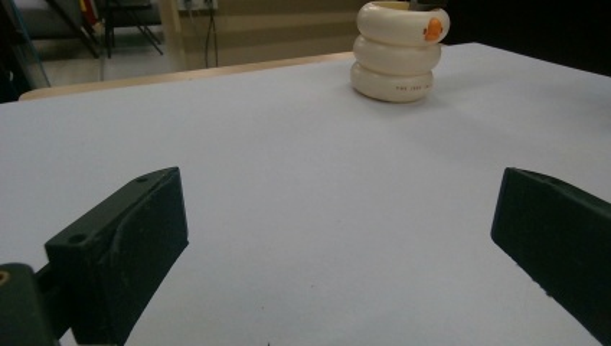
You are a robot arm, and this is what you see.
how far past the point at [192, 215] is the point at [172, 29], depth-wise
1288 millimeters
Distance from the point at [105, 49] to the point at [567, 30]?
3422 millimeters
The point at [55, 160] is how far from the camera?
247 millimeters
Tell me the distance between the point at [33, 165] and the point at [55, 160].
14 millimeters
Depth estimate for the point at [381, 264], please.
179 millimeters
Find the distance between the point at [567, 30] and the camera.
669 millimeters
